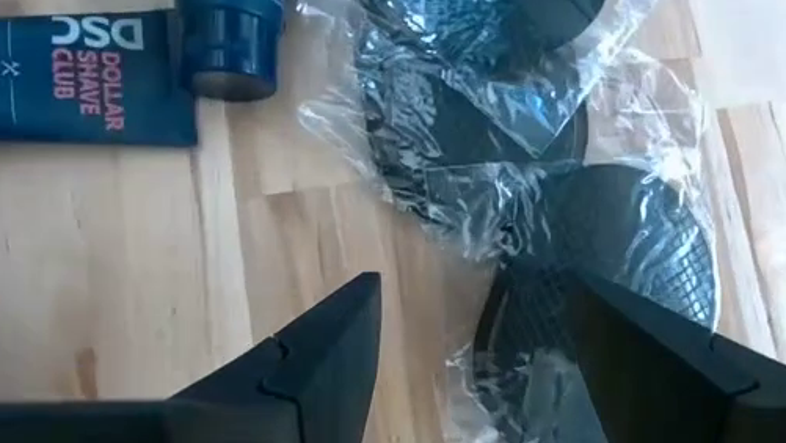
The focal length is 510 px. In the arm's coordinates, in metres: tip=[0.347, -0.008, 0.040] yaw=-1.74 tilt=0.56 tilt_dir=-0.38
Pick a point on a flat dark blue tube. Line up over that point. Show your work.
Flat dark blue tube: at (57, 77)
Going straight down, the gripper lands at: (447, 290)
Error right in the picture ≈ -0.111 m
Error up in the picture ≈ 0.058 m
Picture right, in the arm's axes = (cos(yaw), sin(yaw)) = (cos(-1.74), sin(-1.74)) = (-0.168, -0.986)
Picture up, in the arm's axes = (-sin(yaw), cos(yaw)) = (0.986, -0.168)
Move = error right × picture right + error up × picture up = -0.111 × (-0.168, -0.986) + 0.058 × (0.986, -0.168) = (0.076, 0.100) m
New position = tip + move = (0.347, -0.008) + (0.076, 0.100) = (0.423, 0.092) m
Distance to move = √(0.076² + 0.100²) = 0.126 m
Lined up before moving (within 0.02 m)? 0.126 ≥ 0.02, so no
